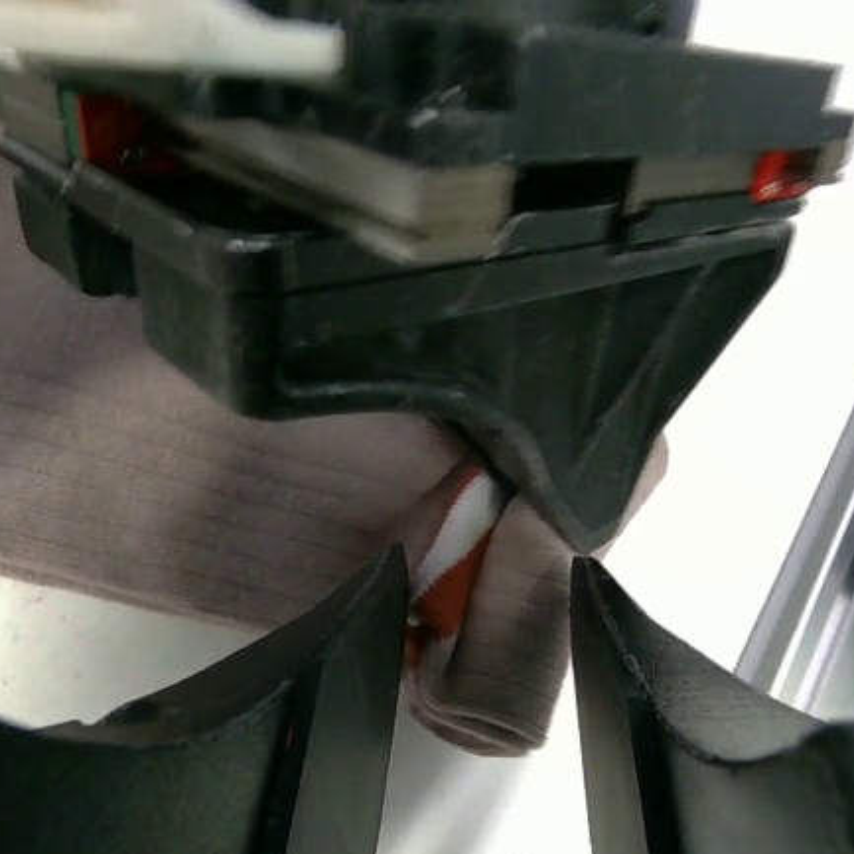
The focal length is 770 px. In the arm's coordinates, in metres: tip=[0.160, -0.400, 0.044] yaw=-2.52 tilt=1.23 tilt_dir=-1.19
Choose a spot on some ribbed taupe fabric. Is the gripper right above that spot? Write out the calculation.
Ribbed taupe fabric: at (58, 458)
Going straight down, the gripper lands at: (470, 573)
Offset right in the image ≈ -0.073 m
Offset up in the image ≈ 0.017 m
Image right, in the arm's axes = (cos(yaw), sin(yaw)) = (cos(-2.52), sin(-2.52)) = (-0.813, -0.582)
Image up, in the arm's axes = (-sin(yaw), cos(yaw)) = (0.582, -0.813)
Move = offset right · image right + offset up · image up = -0.073 · (-0.813, -0.582) + 0.017 · (0.582, -0.813) = (0.069, 0.029) m
New position = tip + move = (0.160, -0.400) + (0.069, 0.029) = (0.229, -0.371) m
Distance to move = √(0.069² + 0.029²) = 0.075 m
Lined up (within 0.02 m)? 0.075 ≥ 0.02, so no
